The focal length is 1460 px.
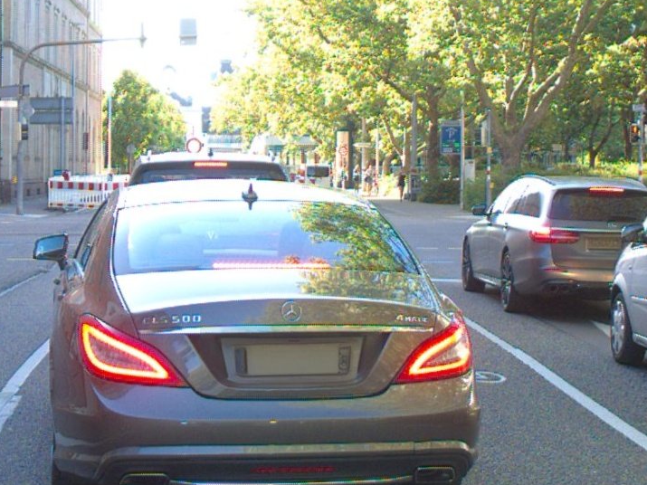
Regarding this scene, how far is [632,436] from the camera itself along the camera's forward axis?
8664 mm

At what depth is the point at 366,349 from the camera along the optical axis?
18.6 ft

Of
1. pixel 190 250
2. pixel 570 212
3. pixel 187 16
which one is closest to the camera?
pixel 190 250

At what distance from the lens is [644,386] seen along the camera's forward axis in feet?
35.4

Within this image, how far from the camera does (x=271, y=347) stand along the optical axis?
18.8 feet

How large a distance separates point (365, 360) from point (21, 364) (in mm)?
6214

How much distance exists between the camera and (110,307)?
5.65 m

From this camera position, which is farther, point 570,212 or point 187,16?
point 187,16

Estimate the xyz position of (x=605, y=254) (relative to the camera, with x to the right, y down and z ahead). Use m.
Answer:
(2.97, 0.11, 15.52)

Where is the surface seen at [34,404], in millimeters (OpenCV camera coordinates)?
(-1918, 1022, 9686)

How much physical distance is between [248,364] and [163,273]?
471mm

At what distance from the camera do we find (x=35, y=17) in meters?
62.9

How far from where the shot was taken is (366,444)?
571 centimetres

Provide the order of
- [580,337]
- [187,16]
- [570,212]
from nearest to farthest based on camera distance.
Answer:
[580,337], [570,212], [187,16]

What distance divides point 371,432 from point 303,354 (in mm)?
401

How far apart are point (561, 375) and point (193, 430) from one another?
6.03 meters

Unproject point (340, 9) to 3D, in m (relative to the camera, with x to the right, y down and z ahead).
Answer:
(0.78, -10.04, 65.82)

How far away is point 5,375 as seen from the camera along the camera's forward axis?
10.7 meters

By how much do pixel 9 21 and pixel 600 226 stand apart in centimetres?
4373

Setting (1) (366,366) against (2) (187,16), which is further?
(2) (187,16)

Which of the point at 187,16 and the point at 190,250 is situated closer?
the point at 190,250

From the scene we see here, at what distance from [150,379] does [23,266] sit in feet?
58.2

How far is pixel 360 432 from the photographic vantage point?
5.66 metres
